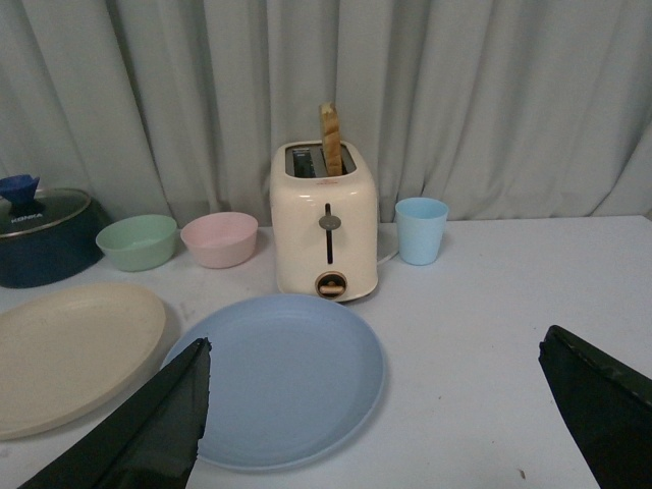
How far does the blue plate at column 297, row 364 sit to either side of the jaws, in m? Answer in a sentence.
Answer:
In the left-right direction, the blue plate at column 297, row 364 is displaced from the claw by 0.040 m to the left.
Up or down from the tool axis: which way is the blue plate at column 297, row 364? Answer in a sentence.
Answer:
For pointing at the blue plate at column 297, row 364, the required vertical shift in the gripper's frame is down.
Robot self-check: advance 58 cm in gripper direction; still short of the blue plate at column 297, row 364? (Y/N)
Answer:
N.
